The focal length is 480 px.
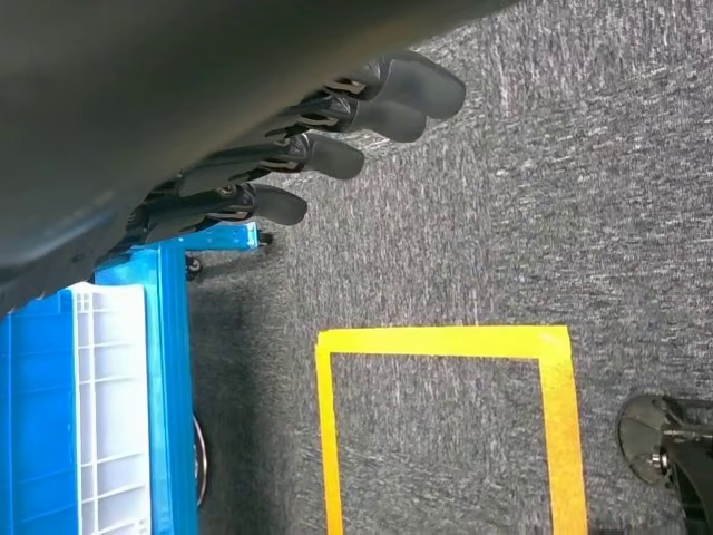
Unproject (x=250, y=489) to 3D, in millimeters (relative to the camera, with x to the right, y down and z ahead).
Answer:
(-228, 474, 1020)

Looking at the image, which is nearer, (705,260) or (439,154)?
(705,260)

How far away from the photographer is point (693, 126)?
0.477 meters

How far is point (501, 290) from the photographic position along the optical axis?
0.624m

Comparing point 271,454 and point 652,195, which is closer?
point 652,195

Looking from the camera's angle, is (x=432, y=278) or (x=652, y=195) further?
(x=432, y=278)

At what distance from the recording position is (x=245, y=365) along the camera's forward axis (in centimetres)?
101.6

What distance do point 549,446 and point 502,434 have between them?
0.061m

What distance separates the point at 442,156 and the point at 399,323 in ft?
0.840

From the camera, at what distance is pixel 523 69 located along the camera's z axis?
0.595 meters

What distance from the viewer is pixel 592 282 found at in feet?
1.796

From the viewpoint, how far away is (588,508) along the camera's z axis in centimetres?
55.7

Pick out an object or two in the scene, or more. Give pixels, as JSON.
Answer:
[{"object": "blue shelf", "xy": [173, 390]}]

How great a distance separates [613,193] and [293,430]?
2.243 feet

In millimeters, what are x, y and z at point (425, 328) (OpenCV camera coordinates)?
(100, 89, 706)

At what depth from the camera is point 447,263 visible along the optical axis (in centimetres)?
67.8

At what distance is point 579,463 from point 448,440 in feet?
0.592

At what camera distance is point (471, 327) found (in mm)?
653
